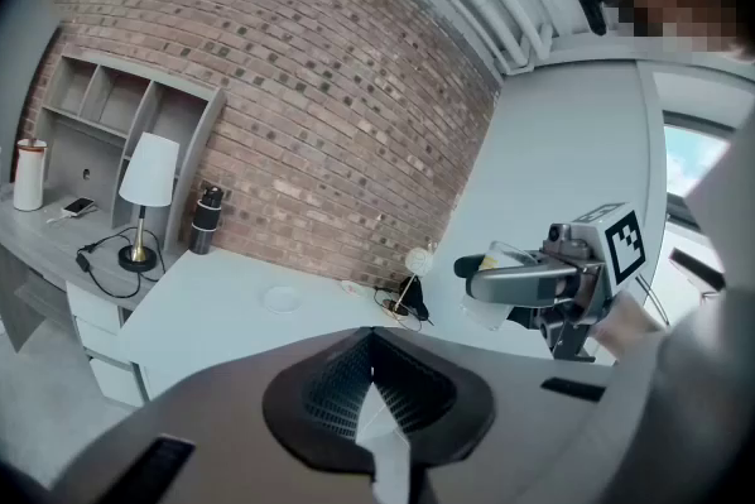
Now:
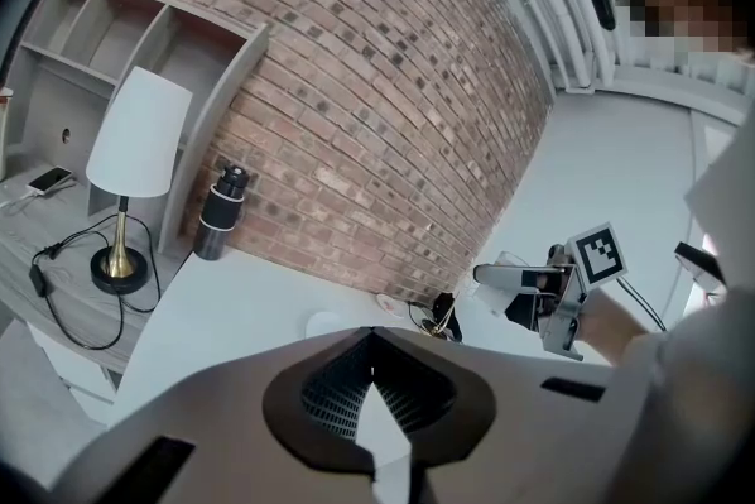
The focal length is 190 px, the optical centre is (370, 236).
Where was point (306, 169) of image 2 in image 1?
[265, 183]
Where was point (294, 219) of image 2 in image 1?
[261, 221]
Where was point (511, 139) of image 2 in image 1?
[453, 130]
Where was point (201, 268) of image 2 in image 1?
[195, 261]
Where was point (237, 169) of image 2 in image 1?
[215, 188]
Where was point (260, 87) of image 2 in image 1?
[225, 129]
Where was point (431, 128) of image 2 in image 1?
[363, 135]
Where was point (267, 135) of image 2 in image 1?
[234, 162]
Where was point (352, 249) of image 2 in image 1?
[312, 241]
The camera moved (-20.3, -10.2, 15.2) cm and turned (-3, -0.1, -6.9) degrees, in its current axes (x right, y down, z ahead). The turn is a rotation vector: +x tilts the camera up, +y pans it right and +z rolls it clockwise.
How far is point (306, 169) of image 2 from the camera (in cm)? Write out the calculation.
Same point in image 1: (265, 183)
Lens distortion: too large to triangulate
Estimated depth ≈ 54.8 cm
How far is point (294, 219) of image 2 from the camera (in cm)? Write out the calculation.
Same point in image 1: (261, 221)
Lens distortion: too large to triangulate
Estimated depth ≈ 59.4 cm
